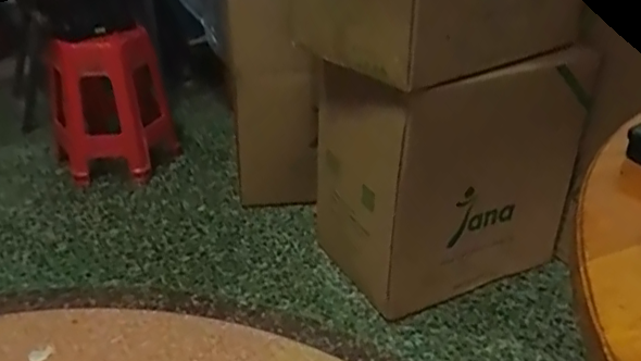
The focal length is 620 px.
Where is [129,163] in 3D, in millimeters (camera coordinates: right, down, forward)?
(-628, -55, 2041)

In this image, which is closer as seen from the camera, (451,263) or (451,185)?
(451,185)

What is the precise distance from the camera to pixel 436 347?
4.977 feet

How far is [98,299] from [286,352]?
539 mm

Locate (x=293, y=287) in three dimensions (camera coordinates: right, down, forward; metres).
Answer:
(-0.073, 0.294, 1.700)

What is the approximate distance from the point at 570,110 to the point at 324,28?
63.6cm

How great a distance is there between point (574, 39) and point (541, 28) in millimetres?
104

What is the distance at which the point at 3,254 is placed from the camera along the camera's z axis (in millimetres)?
1721

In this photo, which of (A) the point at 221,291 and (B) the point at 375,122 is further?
(A) the point at 221,291

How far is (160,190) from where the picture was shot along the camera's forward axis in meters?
2.213

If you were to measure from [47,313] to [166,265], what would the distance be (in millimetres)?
354

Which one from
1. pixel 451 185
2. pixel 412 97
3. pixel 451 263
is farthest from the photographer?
pixel 451 263

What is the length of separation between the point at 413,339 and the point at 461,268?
0.808 feet

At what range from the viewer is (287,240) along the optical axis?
191.8 cm

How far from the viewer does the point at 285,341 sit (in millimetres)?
1507

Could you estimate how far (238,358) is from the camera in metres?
1.464

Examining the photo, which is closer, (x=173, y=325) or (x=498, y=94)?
(x=498, y=94)

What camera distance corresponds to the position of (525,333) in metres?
1.568

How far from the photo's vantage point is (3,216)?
1.966 meters

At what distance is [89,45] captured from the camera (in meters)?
1.915

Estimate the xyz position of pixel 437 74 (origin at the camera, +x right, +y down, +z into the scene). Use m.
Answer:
(0.238, -0.215, 1.260)

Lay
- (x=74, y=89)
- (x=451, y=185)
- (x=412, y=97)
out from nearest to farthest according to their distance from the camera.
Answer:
(x=412, y=97)
(x=451, y=185)
(x=74, y=89)

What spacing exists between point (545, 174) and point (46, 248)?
1440 mm
